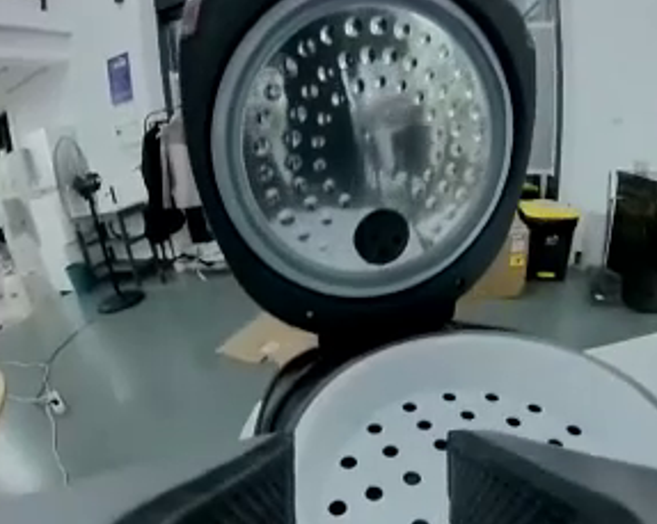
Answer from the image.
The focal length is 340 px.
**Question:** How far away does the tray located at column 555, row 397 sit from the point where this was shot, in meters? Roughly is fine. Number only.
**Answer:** 0.21

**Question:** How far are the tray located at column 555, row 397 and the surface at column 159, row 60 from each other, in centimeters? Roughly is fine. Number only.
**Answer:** 377

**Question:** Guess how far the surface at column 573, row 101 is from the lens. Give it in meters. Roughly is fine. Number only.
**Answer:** 2.05

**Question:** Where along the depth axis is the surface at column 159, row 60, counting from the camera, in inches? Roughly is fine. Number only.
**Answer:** 113

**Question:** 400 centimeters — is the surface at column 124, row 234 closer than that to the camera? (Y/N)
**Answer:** Y.

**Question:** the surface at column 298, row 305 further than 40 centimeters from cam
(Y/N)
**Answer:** N.

